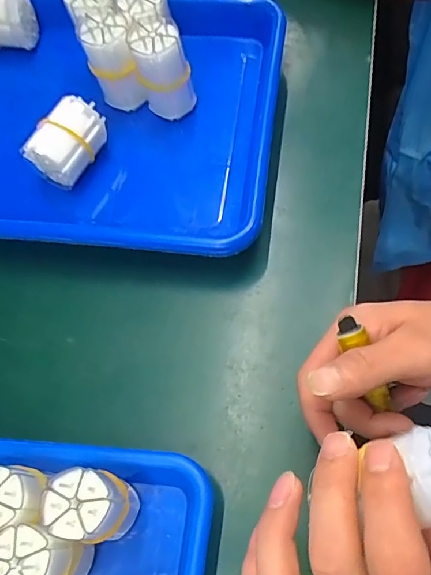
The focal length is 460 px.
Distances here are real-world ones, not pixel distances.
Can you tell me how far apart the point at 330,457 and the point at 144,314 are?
0.225 m

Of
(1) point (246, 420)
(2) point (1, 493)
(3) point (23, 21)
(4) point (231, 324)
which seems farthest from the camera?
(3) point (23, 21)

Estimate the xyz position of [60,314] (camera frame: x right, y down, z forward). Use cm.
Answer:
(-11.6, 2.6, 37.7)

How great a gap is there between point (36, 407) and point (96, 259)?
0.123m

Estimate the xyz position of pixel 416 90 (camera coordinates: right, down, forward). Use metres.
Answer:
(0.256, -0.237, 0.615)

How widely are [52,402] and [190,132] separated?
0.252 meters

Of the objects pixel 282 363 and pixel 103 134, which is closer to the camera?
pixel 282 363

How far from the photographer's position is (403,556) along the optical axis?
13.2cm

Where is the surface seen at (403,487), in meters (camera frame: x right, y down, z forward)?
(0.067, 0.071, 0.145)

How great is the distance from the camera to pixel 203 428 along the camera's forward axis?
319 millimetres

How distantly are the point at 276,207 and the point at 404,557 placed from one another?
30.6cm

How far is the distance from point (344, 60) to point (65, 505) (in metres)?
0.442

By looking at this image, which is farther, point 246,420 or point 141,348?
point 141,348

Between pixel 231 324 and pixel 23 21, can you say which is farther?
pixel 23 21

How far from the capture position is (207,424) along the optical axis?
32.0 cm

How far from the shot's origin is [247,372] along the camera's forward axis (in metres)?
0.331

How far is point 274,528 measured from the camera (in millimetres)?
169

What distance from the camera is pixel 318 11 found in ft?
1.657

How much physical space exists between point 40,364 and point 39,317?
38 mm

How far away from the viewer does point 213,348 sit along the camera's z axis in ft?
1.138

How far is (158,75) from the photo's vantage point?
1.324 ft

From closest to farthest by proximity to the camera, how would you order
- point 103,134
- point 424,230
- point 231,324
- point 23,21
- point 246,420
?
point 246,420, point 231,324, point 103,134, point 23,21, point 424,230

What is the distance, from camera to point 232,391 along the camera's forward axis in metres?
0.326
